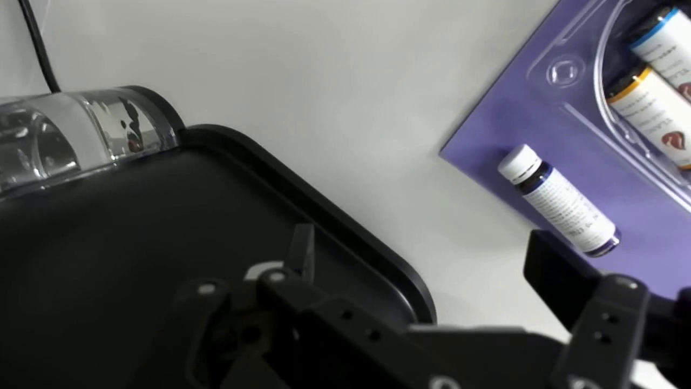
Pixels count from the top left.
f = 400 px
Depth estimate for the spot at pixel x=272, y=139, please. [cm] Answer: Roughly 29.9 cm.
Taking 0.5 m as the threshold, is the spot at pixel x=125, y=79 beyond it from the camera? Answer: No.
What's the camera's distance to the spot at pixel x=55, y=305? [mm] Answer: Roughly 168 mm.
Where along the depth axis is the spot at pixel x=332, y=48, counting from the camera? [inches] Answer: Roughly 10.4 in.
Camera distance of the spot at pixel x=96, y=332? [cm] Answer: Roughly 16.6 cm.
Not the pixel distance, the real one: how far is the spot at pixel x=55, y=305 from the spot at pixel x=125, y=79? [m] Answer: Roughly 0.216 m.
